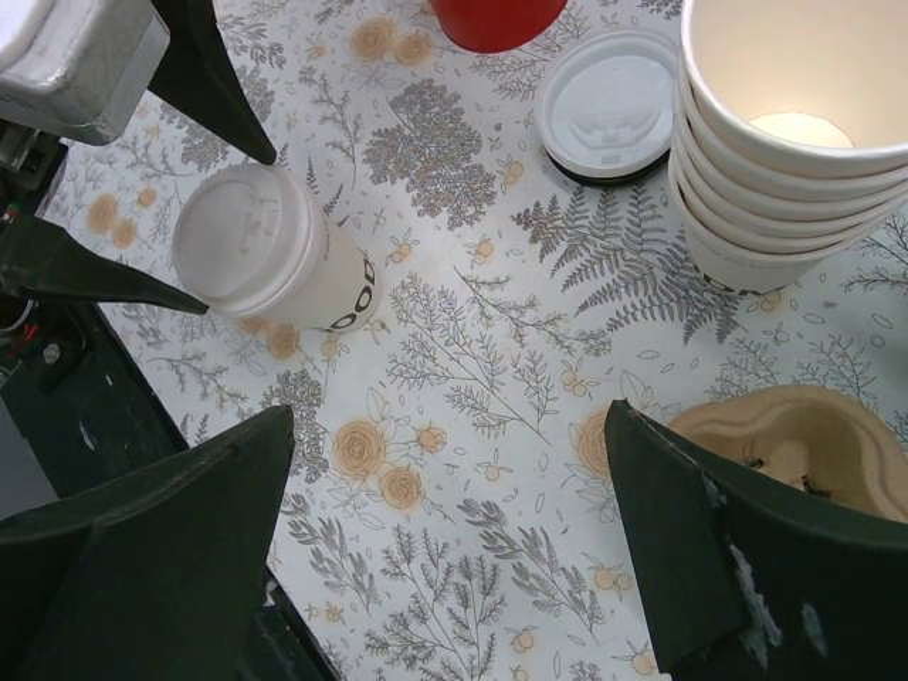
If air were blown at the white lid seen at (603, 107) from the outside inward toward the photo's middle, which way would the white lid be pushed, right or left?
left
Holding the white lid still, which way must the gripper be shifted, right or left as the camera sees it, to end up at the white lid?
right
